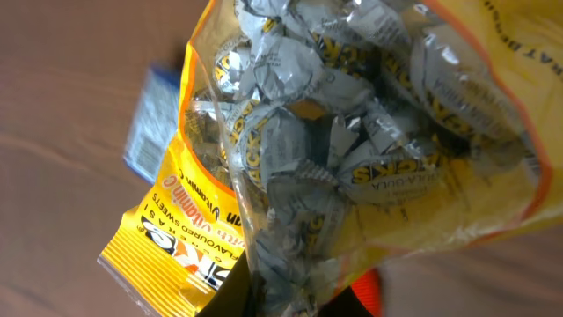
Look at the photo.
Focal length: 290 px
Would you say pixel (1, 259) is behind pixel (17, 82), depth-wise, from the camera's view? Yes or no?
Yes
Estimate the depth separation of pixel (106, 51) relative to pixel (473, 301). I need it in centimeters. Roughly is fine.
About 4 centimeters
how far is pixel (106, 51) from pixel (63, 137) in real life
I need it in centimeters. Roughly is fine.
About 9 centimeters
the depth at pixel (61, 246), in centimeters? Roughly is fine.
About 29 centimeters
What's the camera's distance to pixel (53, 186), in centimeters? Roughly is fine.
About 27 centimeters
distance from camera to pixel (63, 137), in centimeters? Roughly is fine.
About 25 centimeters
